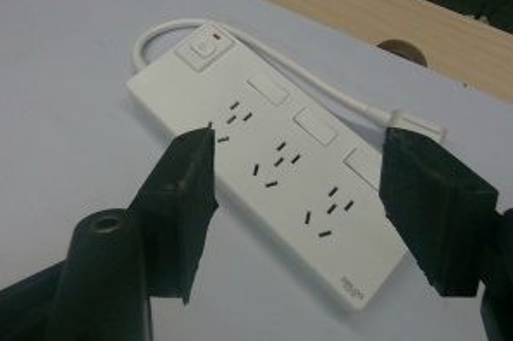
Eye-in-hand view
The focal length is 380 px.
The longest measurement of the power strip at (296, 166) is around 8.1 inches.
For the power strip at (296, 166), the width is 3.4 inches.
Of the power strip at (296, 166) and the square power button at (205, 45), the one nearer the lens is the power strip.
From the power strip at (296, 166) to the square power button at (205, 45) it is 4.5 inches.
